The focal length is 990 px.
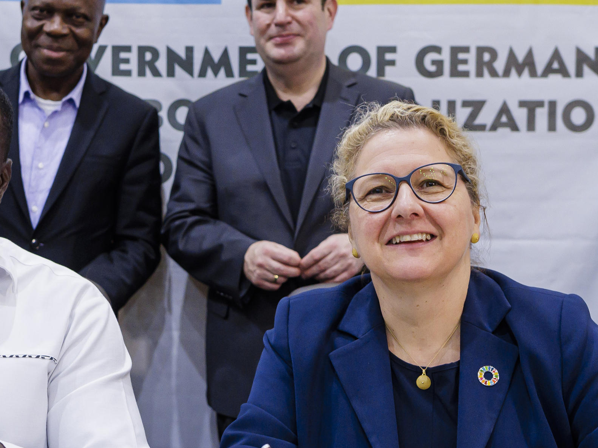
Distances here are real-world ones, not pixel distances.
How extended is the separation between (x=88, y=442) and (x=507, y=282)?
0.81m

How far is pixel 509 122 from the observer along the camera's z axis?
3384mm

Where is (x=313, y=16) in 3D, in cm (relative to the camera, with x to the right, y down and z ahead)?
(4, -62, 301)

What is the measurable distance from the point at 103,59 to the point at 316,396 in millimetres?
1854

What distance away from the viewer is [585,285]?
341 centimetres

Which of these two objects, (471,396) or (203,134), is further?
(203,134)

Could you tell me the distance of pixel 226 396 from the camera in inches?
116

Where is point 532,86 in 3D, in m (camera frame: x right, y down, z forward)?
(0.75, -0.45, 3.38)

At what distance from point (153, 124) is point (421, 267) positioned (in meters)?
1.60

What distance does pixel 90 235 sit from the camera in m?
2.98

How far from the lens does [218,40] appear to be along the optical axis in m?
3.29

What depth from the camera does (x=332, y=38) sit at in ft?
10.9

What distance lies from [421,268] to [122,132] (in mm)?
1562

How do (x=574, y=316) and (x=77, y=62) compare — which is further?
(x=77, y=62)

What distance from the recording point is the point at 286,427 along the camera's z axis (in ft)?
5.57

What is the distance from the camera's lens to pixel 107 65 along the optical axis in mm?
3242

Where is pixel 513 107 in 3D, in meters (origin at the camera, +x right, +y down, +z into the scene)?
(0.69, -0.38, 3.38)

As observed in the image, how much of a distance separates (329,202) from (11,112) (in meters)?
1.01

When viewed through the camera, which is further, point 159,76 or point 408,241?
point 159,76

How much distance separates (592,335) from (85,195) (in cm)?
168

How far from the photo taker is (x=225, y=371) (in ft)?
9.71
